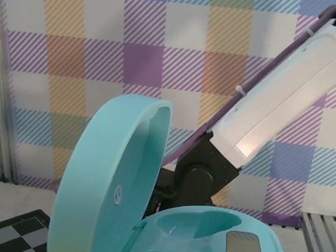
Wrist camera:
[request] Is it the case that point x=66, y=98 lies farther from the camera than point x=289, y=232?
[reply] Yes.
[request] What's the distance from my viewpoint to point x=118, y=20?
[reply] 729 mm.
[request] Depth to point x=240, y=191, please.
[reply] 767 mm.
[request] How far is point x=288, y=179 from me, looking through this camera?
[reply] 736 mm.
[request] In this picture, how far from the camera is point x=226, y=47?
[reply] 695 mm.
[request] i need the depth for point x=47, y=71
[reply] 793 mm.
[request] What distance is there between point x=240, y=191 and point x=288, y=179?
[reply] 111 mm.
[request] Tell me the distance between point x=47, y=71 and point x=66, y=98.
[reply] 73 mm.
